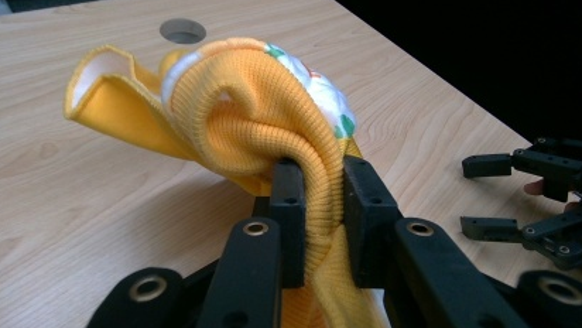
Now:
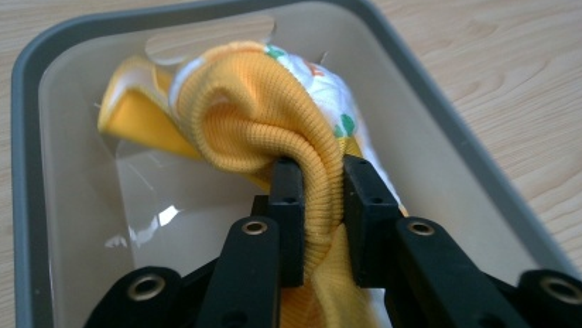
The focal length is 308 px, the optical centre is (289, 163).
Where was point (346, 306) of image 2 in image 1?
moved
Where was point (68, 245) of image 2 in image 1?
out of view
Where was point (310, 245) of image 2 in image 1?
moved
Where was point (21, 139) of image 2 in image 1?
out of view
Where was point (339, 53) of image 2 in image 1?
out of view
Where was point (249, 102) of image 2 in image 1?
moved
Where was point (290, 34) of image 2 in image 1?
out of view
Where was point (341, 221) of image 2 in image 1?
moved
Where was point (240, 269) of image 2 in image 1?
on the gripper
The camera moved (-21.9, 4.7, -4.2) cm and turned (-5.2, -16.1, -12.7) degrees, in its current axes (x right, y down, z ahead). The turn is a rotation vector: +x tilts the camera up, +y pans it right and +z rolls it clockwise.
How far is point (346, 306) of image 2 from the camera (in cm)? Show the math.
Same point in image 1: it moved, so can't triangulate
Depth ≈ 8.2 cm
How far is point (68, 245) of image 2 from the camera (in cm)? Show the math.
Same point in image 1: out of view, so can't triangulate
Depth ≈ 12.9 cm
